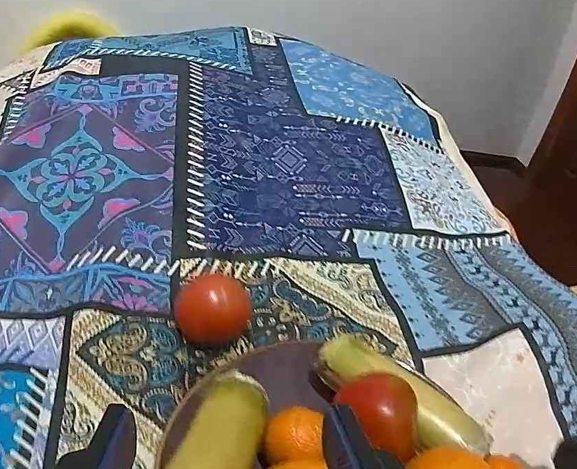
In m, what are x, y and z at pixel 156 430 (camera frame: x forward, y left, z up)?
(0.202, 0.070, -0.104)

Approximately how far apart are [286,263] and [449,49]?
159.8 cm

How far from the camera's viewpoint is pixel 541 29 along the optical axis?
1.597m

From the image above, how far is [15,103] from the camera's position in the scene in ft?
1.245

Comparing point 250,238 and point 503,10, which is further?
point 503,10

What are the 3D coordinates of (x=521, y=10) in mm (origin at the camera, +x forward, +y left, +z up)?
(1495, -1046, 1027)

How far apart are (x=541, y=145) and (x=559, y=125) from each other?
0.167 metres

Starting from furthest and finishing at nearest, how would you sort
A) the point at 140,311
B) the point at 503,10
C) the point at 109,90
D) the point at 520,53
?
the point at 520,53, the point at 503,10, the point at 109,90, the point at 140,311

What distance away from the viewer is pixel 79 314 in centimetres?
24.8

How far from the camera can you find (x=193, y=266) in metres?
0.308

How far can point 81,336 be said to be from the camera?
0.776ft

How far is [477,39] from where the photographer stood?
154.8cm

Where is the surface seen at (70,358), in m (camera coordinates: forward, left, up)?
(0.227, 0.132, -0.073)

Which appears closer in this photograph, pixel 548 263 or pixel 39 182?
pixel 39 182

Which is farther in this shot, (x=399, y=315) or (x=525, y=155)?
(x=525, y=155)

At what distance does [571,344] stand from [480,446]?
0.147m

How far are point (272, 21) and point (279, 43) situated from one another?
791mm

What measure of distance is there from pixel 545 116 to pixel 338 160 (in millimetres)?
2068

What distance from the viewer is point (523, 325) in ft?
0.965

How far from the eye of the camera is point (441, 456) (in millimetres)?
167

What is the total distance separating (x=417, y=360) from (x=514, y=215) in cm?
187.9

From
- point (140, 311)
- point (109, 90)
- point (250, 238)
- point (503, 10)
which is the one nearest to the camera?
point (140, 311)

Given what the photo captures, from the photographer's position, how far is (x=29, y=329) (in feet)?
0.785
